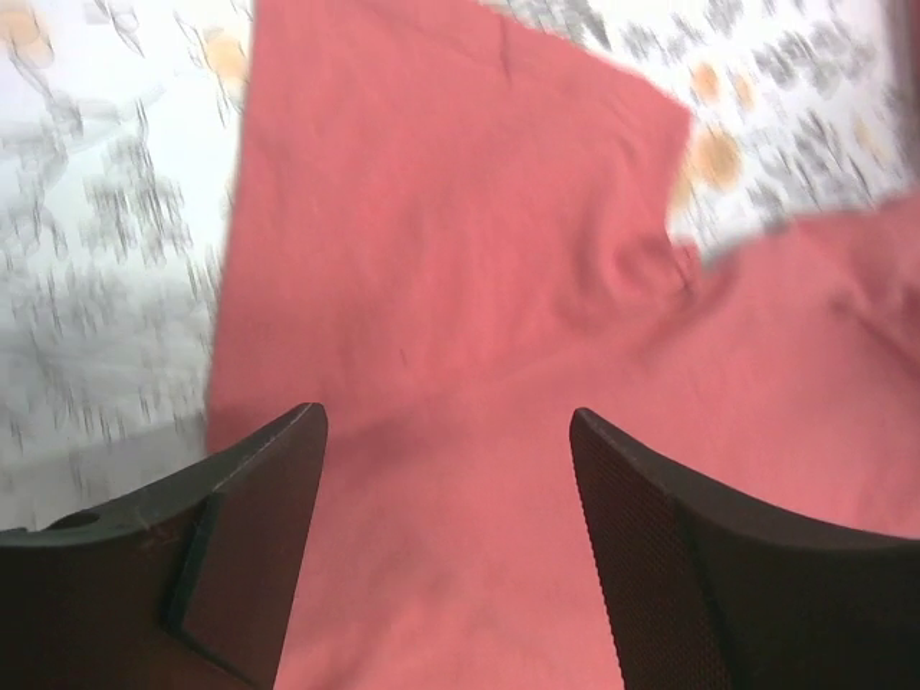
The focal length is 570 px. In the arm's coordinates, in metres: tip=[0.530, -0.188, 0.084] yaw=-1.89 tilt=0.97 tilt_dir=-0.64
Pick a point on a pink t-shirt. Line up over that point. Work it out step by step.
Pink t-shirt: pixel (454, 273)
Going straight down, the gripper lands at: (369, 402)
Offset right in the picture ≈ 0.033 m
Offset up in the picture ≈ 0.050 m
Picture right, in the arm's axes = (cos(yaw), sin(yaw)) = (cos(-1.89), sin(-1.89)) = (-0.314, -0.949)
Picture up, in the arm's axes = (-sin(yaw), cos(yaw)) = (0.949, -0.314)
Move = offset right · picture right + offset up · picture up = 0.033 · (-0.314, -0.949) + 0.050 · (0.949, -0.314) = (0.037, -0.047) m
Target = tip + move = (0.530, -0.188) + (0.037, -0.047) = (0.567, -0.235) m
Length of the move = √(0.037² + (-0.047)²) = 0.060 m
Lined up to begin with (within 0.02 m)? 0.060 ≥ 0.02, so no
